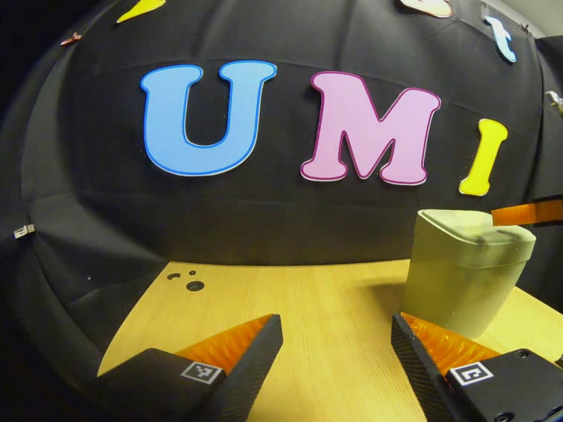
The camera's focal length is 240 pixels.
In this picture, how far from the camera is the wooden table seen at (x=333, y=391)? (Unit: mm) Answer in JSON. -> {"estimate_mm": 277}
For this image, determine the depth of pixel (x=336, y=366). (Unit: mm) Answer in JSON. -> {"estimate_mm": 337}
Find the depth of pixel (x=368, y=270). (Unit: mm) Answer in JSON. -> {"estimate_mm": 683}
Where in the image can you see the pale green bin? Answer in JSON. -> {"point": [462, 276]}
